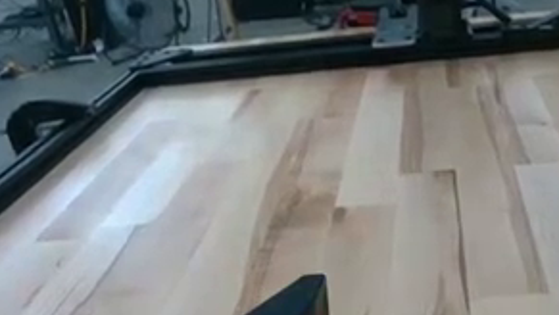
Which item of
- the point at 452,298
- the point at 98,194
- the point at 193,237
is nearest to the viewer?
the point at 452,298

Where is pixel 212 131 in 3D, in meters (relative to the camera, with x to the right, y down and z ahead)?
(-0.058, -0.023, 0.594)

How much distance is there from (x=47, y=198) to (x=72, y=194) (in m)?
0.02

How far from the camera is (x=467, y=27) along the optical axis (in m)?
0.66

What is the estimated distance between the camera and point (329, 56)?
0.69 metres

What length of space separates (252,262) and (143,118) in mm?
306

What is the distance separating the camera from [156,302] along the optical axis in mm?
388

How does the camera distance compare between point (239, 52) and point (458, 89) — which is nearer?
point (458, 89)

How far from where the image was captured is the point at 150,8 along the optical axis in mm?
3099

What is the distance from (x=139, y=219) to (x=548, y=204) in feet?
0.95

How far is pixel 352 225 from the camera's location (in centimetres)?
40.6

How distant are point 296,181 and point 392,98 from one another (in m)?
0.15

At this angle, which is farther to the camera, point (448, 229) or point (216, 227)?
point (216, 227)

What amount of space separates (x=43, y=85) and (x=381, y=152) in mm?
2915

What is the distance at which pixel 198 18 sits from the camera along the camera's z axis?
326.0 centimetres

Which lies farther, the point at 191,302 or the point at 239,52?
the point at 239,52

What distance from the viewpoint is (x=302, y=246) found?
39.8 centimetres

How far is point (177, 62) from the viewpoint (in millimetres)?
758

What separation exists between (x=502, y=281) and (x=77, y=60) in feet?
10.56

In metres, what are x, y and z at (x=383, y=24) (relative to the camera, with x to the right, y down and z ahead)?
(0.124, -0.157, 0.736)

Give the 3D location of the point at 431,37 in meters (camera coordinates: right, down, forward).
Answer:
(0.166, -0.131, 0.669)

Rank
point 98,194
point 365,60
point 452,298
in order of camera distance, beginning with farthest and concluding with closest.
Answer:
point 365,60 → point 98,194 → point 452,298

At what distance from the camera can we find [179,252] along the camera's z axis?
428 mm
